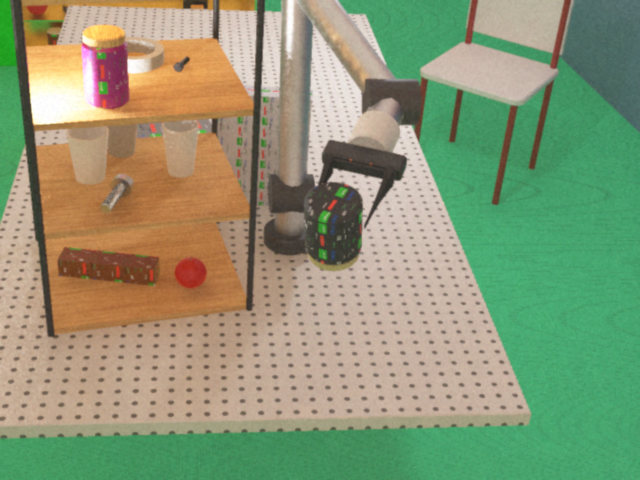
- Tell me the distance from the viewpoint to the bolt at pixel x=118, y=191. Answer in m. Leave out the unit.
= 1.68
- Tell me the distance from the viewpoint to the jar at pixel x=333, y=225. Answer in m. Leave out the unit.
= 1.39
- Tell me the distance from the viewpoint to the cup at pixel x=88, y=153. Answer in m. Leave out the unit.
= 1.70
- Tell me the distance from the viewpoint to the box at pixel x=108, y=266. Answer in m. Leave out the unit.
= 1.82
